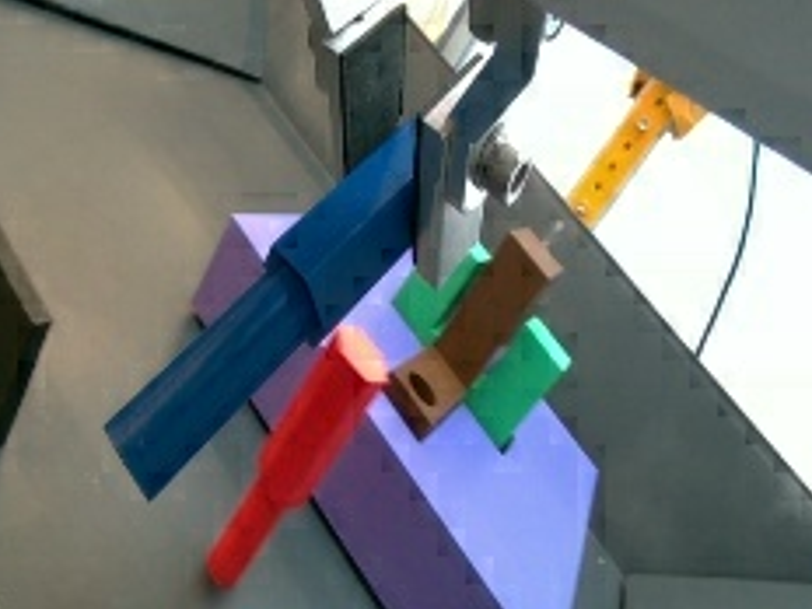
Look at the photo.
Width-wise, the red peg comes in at 2.2 cm.
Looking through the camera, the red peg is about 18.2 cm away.
